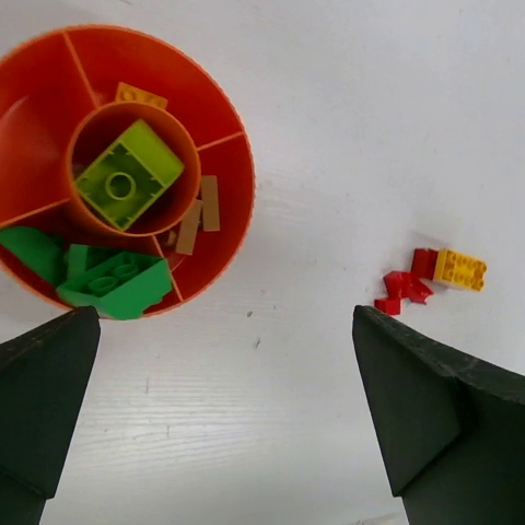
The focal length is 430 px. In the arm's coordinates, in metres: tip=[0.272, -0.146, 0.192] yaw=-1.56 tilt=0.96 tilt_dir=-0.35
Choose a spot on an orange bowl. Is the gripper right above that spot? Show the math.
Orange bowl: at (43, 112)
Where the gripper would land: (161, 299)
Offset right in the image: about -0.052 m
Offset up in the image: about 0.112 m
Image right, in the arm's axes = (cos(yaw), sin(yaw)) = (cos(-1.56), sin(-1.56)) = (0.011, -1.000)
Image up, in the arm's axes = (-sin(yaw), cos(yaw)) = (1.000, 0.011)
Move = offset right * image right + offset up * image up = -0.052 * (0.011, -1.000) + 0.112 * (1.000, 0.011) = (0.111, 0.053) m
Goal = tip + move = (0.272, -0.146) + (0.111, 0.053) = (0.383, -0.093) m
Length of the move = sqrt(0.111^2 + 0.053^2) = 0.123 m
Lined up (within 0.02 m)? 0.123 >= 0.02, so no
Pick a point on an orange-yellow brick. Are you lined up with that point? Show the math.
Orange-yellow brick: at (461, 270)
Where the gripper would land: (161, 299)
Offset right in the image: about 0.319 m
Offset up in the image: about 0.009 m
Image right, in the arm's axes = (cos(yaw), sin(yaw)) = (cos(-1.56), sin(-1.56)) = (0.011, -1.000)
Image up, in the arm's axes = (-sin(yaw), cos(yaw)) = (1.000, 0.011)
Move = offset right * image right + offset up * image up = 0.319 * (0.011, -1.000) + 0.009 * (1.000, 0.011) = (0.013, -0.319) m
Goal = tip + move = (0.272, -0.146) + (0.013, -0.319) = (0.285, -0.465) m
Length of the move = sqrt(0.013^2 + (-0.319)^2) = 0.319 m
Lined up (within 0.02 m)? 0.319 >= 0.02, so no
